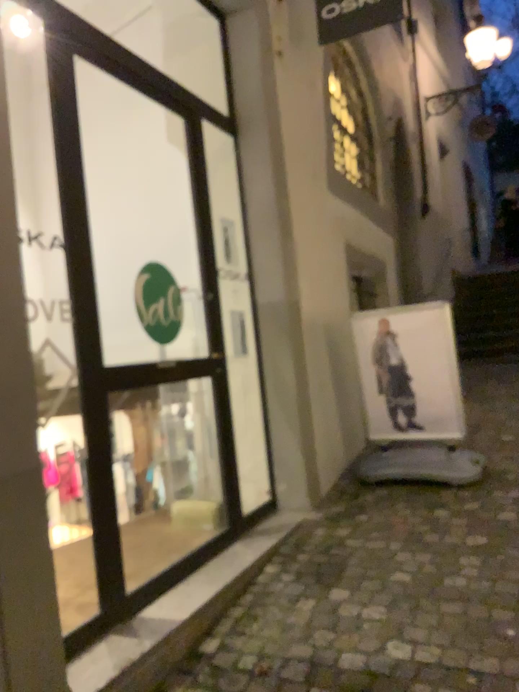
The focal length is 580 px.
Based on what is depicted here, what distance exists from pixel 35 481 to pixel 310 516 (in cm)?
212

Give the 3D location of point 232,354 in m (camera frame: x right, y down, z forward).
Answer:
(-0.16, 0.10, 3.65)

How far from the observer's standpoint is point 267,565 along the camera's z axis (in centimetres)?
285

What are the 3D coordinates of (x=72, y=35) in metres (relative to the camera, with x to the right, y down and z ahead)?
(-0.77, -1.25, 2.40)

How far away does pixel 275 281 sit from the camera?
3.63 m

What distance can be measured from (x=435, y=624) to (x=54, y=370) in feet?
5.62

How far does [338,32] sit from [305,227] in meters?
1.29

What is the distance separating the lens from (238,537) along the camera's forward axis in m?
3.09

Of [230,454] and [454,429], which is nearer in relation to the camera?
[230,454]

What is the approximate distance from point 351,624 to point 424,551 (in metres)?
0.70

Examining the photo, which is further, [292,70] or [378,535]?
[292,70]

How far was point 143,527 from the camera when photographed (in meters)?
3.49

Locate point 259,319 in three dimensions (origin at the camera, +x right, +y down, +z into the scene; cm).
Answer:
(1, -12, 363)

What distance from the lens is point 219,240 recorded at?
3750 millimetres

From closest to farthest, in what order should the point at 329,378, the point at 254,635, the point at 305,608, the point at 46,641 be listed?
the point at 46,641 < the point at 254,635 < the point at 305,608 < the point at 329,378

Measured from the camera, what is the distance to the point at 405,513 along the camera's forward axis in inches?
129

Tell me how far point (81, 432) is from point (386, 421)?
7.97ft

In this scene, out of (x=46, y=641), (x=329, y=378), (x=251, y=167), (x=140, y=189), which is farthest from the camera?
(x=140, y=189)

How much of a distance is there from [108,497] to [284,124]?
2821 mm

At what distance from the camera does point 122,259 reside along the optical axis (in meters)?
4.73

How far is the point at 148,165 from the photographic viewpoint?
15.2 feet

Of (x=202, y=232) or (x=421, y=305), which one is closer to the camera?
(x=202, y=232)

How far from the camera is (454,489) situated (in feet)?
11.6
